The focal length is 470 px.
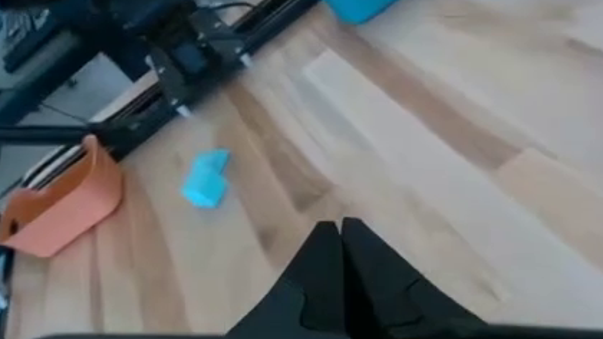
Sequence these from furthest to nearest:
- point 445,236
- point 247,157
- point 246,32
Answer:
point 246,32, point 247,157, point 445,236

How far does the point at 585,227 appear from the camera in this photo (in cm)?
28.9

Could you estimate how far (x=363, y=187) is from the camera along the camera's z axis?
394 mm

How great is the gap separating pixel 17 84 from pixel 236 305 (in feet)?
2.551

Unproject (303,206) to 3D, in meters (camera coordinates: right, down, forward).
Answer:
(0.002, 0.033, 0.417)

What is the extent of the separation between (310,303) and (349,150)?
0.368m

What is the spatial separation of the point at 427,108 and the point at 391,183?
0.265 ft

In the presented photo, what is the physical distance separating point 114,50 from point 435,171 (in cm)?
81.8

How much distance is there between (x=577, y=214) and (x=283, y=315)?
292 millimetres

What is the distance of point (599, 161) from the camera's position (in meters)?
0.309

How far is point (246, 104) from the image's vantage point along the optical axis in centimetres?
56.5

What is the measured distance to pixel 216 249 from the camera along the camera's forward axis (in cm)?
43.9

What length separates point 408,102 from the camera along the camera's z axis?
0.429m

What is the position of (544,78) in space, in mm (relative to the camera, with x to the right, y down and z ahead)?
(193, -72, 370)

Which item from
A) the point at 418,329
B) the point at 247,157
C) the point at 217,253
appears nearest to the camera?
the point at 418,329

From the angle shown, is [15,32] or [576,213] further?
[15,32]

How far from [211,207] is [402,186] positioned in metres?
0.204

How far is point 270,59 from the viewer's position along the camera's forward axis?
0.602 metres

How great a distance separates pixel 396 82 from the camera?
1.486ft

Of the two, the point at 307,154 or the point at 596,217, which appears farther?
the point at 307,154

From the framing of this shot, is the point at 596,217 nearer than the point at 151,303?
Yes

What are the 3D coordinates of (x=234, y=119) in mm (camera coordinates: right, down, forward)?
(-81, -60, 556)

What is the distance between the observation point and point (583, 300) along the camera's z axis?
0.266 meters
